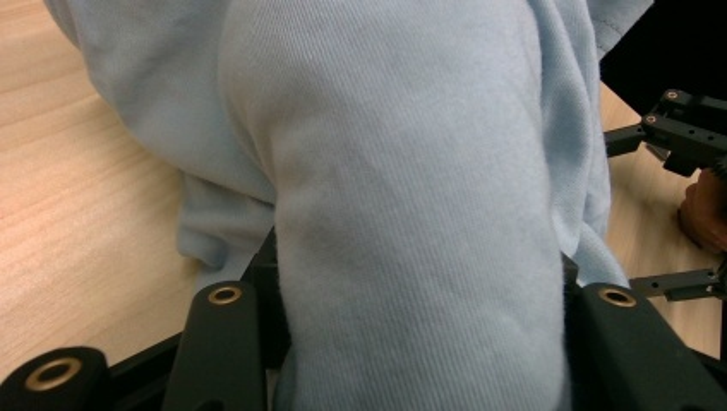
<question>Tell me: point (47,26) or point (295,165), which is nearer the camera?
a: point (295,165) b: point (47,26)</question>
<answer>a</answer>
<question>Point (131,172) or point (420,129), which one's closer?
a: point (131,172) b: point (420,129)</question>
<answer>b</answer>
<question>how far away is point (705,249) from the camera in this shot
a: 19.0cm b: 8.7cm c: 12.9cm d: 28.1cm</question>
<answer>d</answer>
<question>Distance of point (93,131) from the lens?
a: 28.8cm b: 15.6cm c: 8.5cm d: 4.6cm</question>
<answer>b</answer>
<question>Depth reading at point (434,341)?
a: 8.5cm b: 14.5cm c: 3.0cm d: 5.0cm</question>
<answer>d</answer>
<question>how far point (93,131) from point (295,165)
a: 4.7cm b: 8.2cm c: 2.7cm d: 14.2cm</question>
<answer>d</answer>
